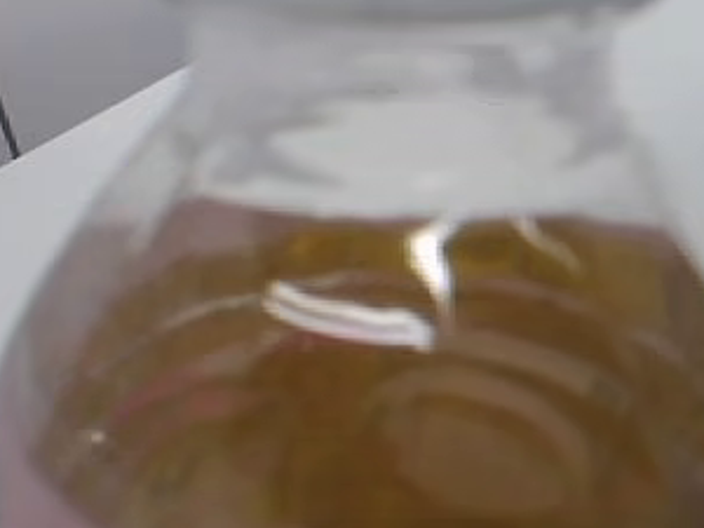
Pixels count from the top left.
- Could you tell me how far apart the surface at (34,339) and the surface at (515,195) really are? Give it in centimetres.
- Looks like 17.9cm.
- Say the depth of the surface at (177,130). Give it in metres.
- Roughly 0.505m.
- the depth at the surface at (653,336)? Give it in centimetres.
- Somewhere near 34.7cm.
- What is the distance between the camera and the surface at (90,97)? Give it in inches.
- The camera is 24.6in from the surface at (90,97).
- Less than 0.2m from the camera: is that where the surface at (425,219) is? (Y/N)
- N
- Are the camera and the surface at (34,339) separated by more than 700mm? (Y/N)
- N
